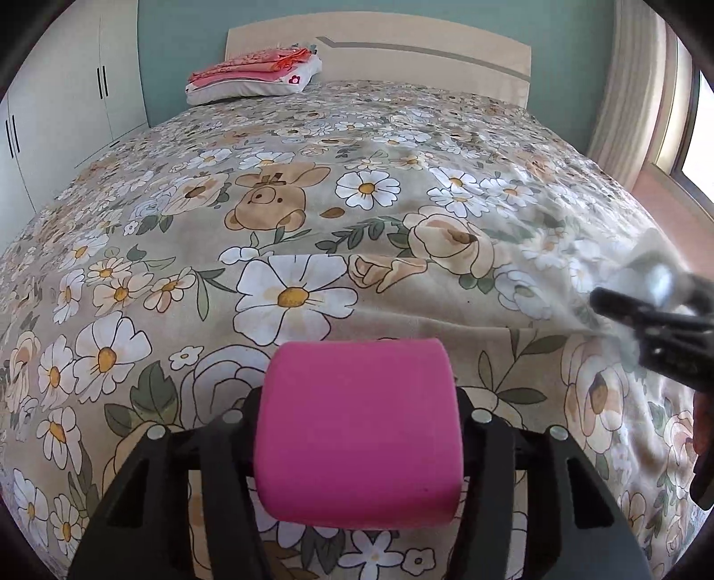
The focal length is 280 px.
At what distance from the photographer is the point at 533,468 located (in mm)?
58

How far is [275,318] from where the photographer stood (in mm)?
149

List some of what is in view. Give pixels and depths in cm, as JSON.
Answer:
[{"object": "pink cup", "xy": [359, 431], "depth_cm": 6.0}, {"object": "bed", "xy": [179, 250], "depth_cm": 18.7}]

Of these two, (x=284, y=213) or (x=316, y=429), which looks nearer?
(x=316, y=429)

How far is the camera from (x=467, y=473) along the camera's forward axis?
0.060m

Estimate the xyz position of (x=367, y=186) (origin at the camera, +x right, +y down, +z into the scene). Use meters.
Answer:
(0.007, -0.112, 0.261)

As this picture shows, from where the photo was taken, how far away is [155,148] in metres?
0.514

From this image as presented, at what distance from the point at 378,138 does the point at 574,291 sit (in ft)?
1.270

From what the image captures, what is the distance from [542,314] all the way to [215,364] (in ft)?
0.658

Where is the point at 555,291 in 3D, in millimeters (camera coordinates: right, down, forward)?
(148, -4, 169)

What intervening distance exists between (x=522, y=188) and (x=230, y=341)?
0.393 m

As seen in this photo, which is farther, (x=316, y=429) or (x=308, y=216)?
(x=308, y=216)

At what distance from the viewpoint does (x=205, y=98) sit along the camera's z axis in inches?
35.79

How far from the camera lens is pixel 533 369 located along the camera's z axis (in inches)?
4.94

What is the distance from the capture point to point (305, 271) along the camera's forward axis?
0.175 metres

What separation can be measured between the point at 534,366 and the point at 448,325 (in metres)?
0.057

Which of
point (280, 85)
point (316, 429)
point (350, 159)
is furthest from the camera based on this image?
point (280, 85)

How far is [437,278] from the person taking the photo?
17.2cm
